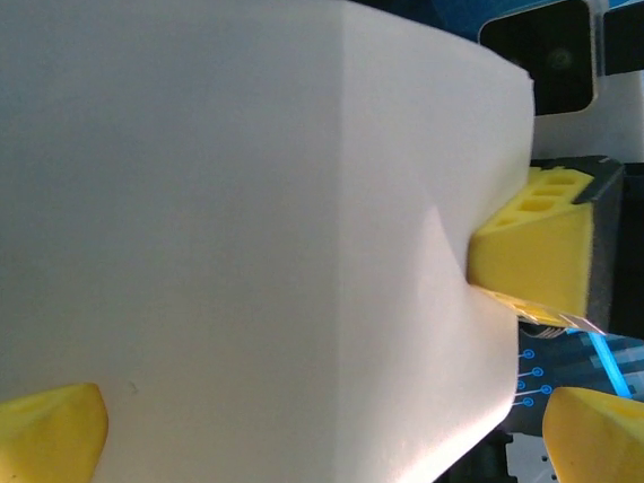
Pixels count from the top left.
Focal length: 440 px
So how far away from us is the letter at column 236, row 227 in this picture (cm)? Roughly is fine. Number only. 9
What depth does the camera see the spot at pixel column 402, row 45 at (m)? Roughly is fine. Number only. 0.10
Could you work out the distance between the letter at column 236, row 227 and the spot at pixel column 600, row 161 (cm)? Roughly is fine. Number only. 14
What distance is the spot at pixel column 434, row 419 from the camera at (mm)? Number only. 124
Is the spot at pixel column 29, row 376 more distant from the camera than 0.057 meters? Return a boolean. true
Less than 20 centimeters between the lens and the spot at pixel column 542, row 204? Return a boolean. true
